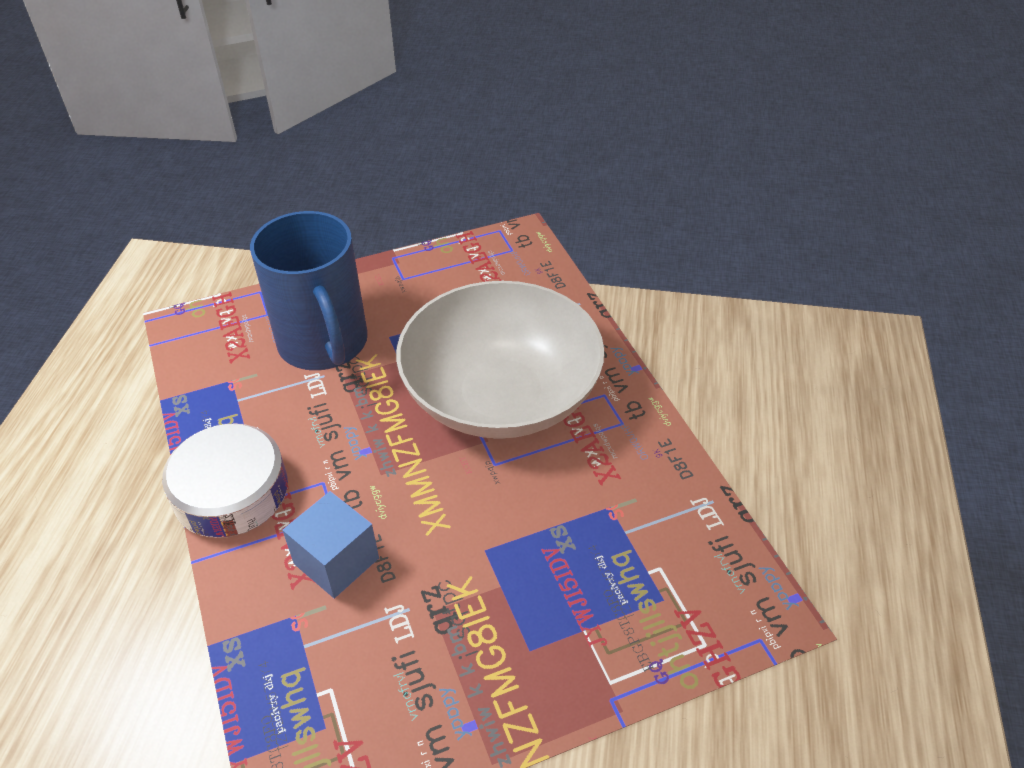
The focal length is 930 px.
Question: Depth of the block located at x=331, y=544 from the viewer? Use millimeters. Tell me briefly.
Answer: 619 millimeters from the camera.

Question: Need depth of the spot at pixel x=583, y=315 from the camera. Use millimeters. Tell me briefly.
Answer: The depth is 761 millimeters.

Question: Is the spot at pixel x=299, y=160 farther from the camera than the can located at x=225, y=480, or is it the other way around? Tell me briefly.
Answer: Probably the spot at pixel x=299, y=160.

